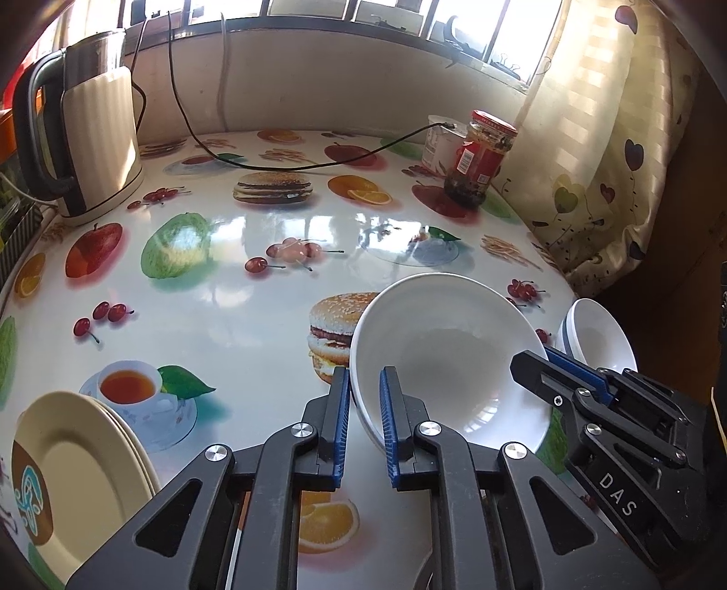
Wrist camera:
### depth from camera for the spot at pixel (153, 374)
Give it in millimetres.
149 mm

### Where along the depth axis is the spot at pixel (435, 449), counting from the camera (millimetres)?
69 mm

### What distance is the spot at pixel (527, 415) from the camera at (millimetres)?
123 mm

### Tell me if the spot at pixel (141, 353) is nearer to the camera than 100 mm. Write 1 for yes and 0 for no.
0

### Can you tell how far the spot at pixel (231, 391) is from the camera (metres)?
0.159 m

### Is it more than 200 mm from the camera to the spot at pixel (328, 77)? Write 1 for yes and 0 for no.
1

